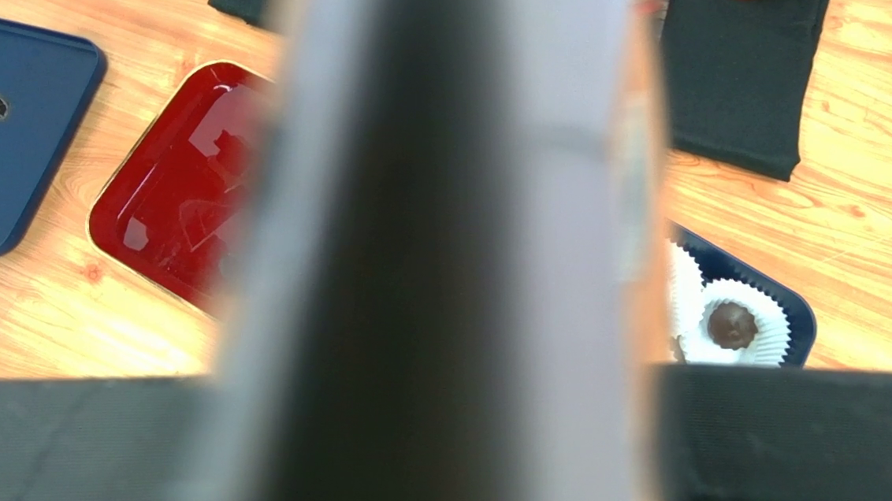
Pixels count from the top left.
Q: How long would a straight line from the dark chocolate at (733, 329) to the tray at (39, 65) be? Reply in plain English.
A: Looks like 0.561 metres.
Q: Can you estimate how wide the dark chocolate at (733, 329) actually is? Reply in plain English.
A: Looks like 0.029 metres.
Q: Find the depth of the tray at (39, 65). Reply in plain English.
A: That's 0.411 metres.
